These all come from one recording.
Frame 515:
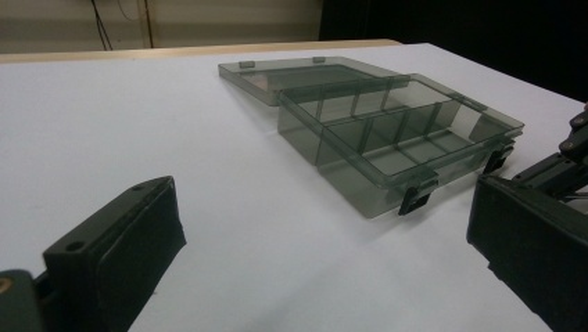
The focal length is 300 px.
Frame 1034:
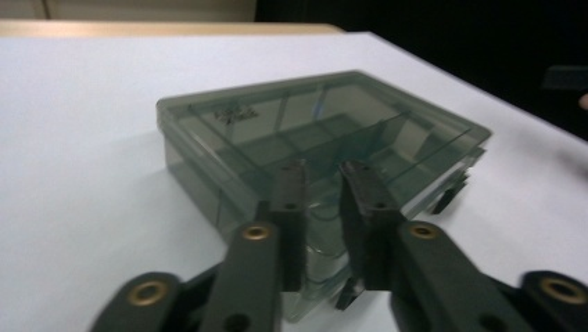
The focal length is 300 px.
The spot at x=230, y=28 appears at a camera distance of 49.8cm.
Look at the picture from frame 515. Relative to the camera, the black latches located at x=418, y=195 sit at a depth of 20.5cm.
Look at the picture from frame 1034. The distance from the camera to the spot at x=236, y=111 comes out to 21.3cm.
